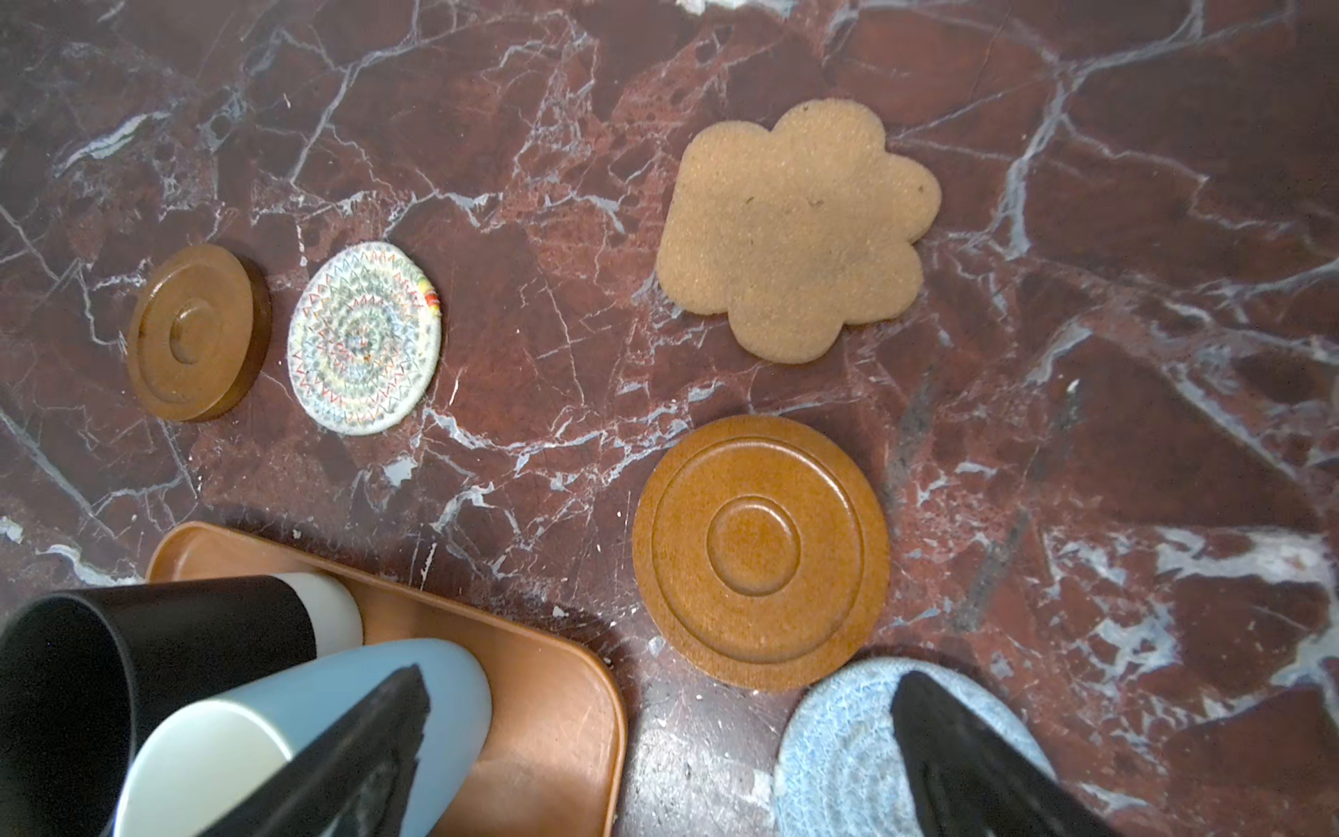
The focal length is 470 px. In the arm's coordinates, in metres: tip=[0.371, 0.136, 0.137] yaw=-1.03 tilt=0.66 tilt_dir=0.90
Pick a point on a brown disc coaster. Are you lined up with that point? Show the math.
Brown disc coaster: pixel (760, 530)
Spot straight below the gripper: (718, 582)
Gap right in the image ~ 0.019 m
Gap up in the image ~ 0.021 m
Image right, in the arm's axes = (cos(yaw), sin(yaw)) = (cos(-1.03), sin(-1.03)) = (0.515, -0.857)
Image up, in the arm's axes = (-sin(yaw), cos(yaw)) = (0.857, 0.515)
Move = gap right * image right + gap up * image up = 0.019 * (0.515, -0.857) + 0.021 * (0.857, 0.515) = (0.028, -0.005) m
Goal = tip + move = (0.371, 0.136) + (0.028, -0.005) = (0.399, 0.131) m
Length of the move = sqrt(0.028**2 + (-0.005)**2) = 0.028 m
Lined up (within 0.02 m)? 0.028 >= 0.02, so no
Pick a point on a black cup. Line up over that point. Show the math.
Black cup: pixel (178, 646)
Spot straight below the gripper: (718, 582)
Gap right in the image ~ -0.191 m
Gap up in the image ~ -0.016 m
Image right, in the arm's axes = (cos(yaw), sin(yaw)) = (cos(-1.03), sin(-1.03)) = (0.515, -0.857)
Image up, in the arm's axes = (-sin(yaw), cos(yaw)) = (0.857, 0.515)
Move = gap right * image right + gap up * image up = -0.191 * (0.515, -0.857) + (-0.016) * (0.857, 0.515) = (-0.112, 0.155) m
Goal = tip + move = (0.371, 0.136) + (-0.112, 0.155) = (0.259, 0.291) m
Length of the move = sqrt((-0.112)**2 + 0.155**2) = 0.191 m
Lined up before the move (within 0.02 m)? 0.191 >= 0.02, so no
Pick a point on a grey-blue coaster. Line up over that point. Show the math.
Grey-blue coaster: pixel (844, 792)
Spot straight below the gripper: (718, 582)
Gap right in the image ~ 0.049 m
Gap up in the image ~ -0.077 m
Image right, in the arm's axes = (cos(yaw), sin(yaw)) = (cos(-1.03), sin(-1.03)) = (0.515, -0.857)
Image up, in the arm's axes = (-sin(yaw), cos(yaw)) = (0.857, 0.515)
Move = gap right * image right + gap up * image up = 0.049 * (0.515, -0.857) + (-0.077) * (0.857, 0.515) = (-0.041, -0.082) m
Goal = tip + move = (0.371, 0.136) + (-0.041, -0.082) = (0.330, 0.054) m
Length of the move = sqrt((-0.041)**2 + (-0.082)**2) = 0.092 m
Lined up before the move (within 0.02 m)? 0.092 >= 0.02, so no
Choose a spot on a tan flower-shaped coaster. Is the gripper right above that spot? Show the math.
Tan flower-shaped coaster: pixel (797, 219)
Spot straight below the gripper: (718, 582)
Gap right in the image ~ 0.041 m
Gap up in the image ~ 0.155 m
Image right, in the arm's axes = (cos(yaw), sin(yaw)) = (cos(-1.03), sin(-1.03)) = (0.515, -0.857)
Image up, in the arm's axes = (-sin(yaw), cos(yaw)) = (0.857, 0.515)
Move = gap right * image right + gap up * image up = 0.041 * (0.515, -0.857) + 0.155 * (0.857, 0.515) = (0.154, 0.045) m
Goal = tip + move = (0.371, 0.136) + (0.154, 0.045) = (0.525, 0.181) m
Length of the move = sqrt(0.154**2 + 0.045**2) = 0.160 m
Lined up (within 0.02 m)? 0.160 >= 0.02, so no
